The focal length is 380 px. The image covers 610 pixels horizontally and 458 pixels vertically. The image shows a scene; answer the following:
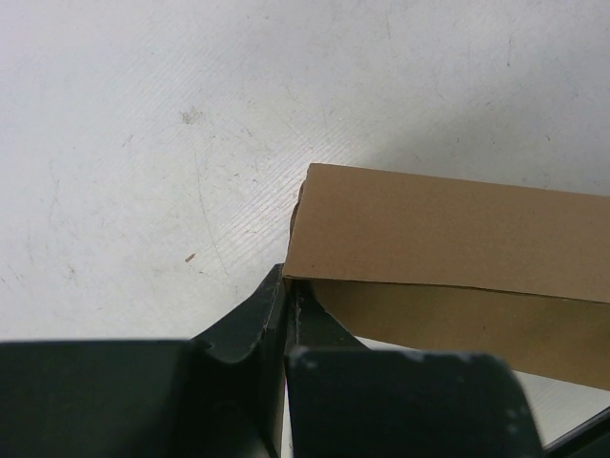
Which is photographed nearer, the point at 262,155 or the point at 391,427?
the point at 391,427

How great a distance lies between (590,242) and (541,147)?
8.78 inches

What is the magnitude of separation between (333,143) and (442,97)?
0.098m

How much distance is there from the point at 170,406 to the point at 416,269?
0.302 feet

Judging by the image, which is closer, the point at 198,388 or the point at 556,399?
the point at 198,388

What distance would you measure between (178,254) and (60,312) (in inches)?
5.71

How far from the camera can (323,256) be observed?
11.6cm

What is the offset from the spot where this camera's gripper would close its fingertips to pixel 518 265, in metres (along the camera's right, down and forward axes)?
(0.072, -0.007, -0.034)

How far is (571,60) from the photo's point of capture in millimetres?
297

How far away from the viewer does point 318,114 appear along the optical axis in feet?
1.064

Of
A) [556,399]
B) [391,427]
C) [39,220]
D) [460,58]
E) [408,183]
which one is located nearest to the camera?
[391,427]

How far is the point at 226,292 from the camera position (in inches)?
14.01

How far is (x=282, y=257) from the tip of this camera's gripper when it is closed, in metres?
0.196

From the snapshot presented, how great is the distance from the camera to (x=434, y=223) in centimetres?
12.4

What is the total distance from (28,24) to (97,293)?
0.258 meters

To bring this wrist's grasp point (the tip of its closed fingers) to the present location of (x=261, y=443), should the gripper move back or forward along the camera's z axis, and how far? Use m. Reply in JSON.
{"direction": "back", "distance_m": 0.075}

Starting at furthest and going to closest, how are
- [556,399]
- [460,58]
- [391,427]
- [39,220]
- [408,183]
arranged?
[39,220], [556,399], [460,58], [408,183], [391,427]

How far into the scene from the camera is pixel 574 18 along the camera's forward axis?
0.961 feet

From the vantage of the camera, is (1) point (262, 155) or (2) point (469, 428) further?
(1) point (262, 155)

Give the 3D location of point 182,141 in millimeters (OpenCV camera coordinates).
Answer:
(-110, -83, 340)

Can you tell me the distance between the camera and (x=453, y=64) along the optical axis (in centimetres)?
30.7

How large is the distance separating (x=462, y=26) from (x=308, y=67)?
130 mm

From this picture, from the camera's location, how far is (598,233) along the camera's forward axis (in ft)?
0.417

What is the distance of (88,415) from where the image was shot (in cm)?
2.9

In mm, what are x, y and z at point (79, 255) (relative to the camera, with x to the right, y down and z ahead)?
(-221, 22, 367)

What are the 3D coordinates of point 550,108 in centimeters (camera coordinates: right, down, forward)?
(20.3, -10.2, 30.3)

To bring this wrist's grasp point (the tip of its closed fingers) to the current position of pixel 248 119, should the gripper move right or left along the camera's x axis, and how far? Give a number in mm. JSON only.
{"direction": "left", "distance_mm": 43}
